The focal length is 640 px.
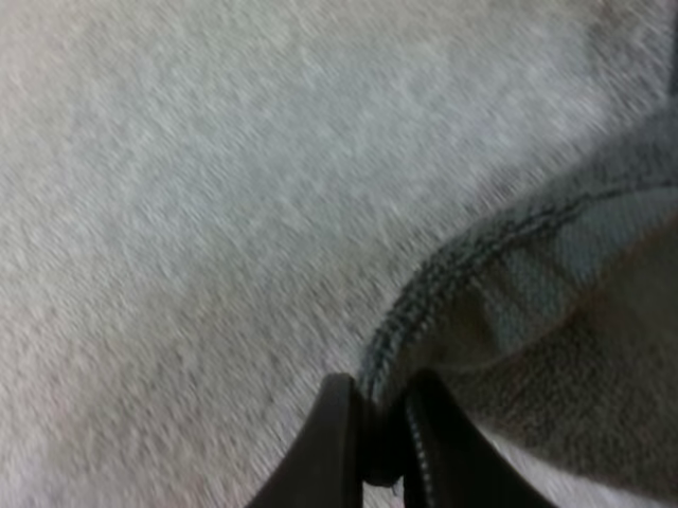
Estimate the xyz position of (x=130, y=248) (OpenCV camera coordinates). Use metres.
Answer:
(-0.092, -0.007, 0.269)

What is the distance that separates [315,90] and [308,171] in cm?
3.6

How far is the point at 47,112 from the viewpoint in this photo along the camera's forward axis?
291 millimetres

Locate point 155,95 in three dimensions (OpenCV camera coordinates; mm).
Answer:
(-86, -74, 283)

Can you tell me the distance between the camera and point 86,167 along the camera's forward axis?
0.923 feet

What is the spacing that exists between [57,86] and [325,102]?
126 mm

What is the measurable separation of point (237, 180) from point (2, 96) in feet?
0.407

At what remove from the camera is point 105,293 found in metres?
0.267

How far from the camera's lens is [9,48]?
303mm

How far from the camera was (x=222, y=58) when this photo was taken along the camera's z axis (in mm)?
281

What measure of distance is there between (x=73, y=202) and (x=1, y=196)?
35 mm

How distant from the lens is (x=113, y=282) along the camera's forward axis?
0.267 metres

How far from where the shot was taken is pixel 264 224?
26.0 centimetres

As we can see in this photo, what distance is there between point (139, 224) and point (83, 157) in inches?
1.69

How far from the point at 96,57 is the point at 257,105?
0.271 ft

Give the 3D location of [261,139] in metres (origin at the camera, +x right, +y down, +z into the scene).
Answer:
(-0.038, -0.052, 0.269)

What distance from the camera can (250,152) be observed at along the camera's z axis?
26.8cm

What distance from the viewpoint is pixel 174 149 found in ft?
0.904
